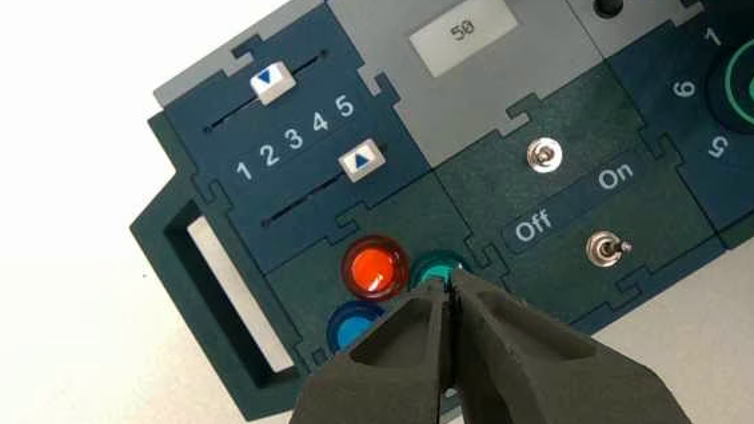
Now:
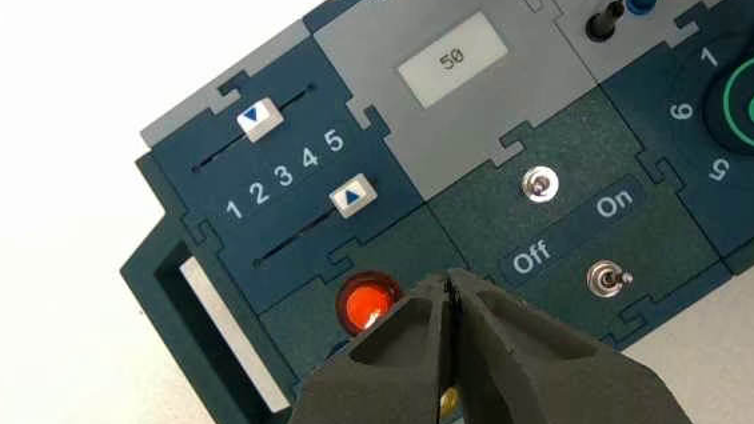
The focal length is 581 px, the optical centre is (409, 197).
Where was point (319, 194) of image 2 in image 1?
[328, 158]
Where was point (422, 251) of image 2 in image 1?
[427, 217]
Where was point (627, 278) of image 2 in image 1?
[626, 247]
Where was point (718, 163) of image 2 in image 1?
[717, 140]
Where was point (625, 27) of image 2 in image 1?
[632, 4]
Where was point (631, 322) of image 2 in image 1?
[628, 291]
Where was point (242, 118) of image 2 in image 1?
[255, 80]
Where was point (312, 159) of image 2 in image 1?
[323, 123]
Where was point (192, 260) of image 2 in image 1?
[201, 219]
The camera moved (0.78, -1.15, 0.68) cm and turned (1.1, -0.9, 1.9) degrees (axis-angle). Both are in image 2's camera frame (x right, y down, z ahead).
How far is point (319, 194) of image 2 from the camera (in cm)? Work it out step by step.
In image 1: (328, 158)
Lens distortion: small
Corrected for the turn = (328, 158) rotated by (-1.1, 0.9, -1.9) degrees = (336, 172)
Shift in y = 172 - 194 = -22 px
Pixels from centre = 172 - 197 = -25 px
Depth = (focal length * move down - pixels from centre * move ahead) / shift = (581 * (-1.15) - (-25) * 0.68) / (-22) = (-668.15 - (-17)) / (-22) = -651.15 / (-22) = 29.6 cm
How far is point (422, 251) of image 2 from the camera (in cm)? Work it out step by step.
In image 1: (427, 217)
Lens distortion: small
Corrected for the turn = (427, 217) rotated by (-1.1, 0.9, -1.9) degrees = (437, 227)
Shift in y = 227 - 251 = -24 px
Pixels from centre = 227 - 197 = 30 px
Depth = (focal length * move down - pixels from centre * move ahead) / shift = (581 * (-1.15) - 30 * 0.68) / (-24) = (-668.15 - 20.4) / (-24) = -688.55 / (-24) = 28.7 cm
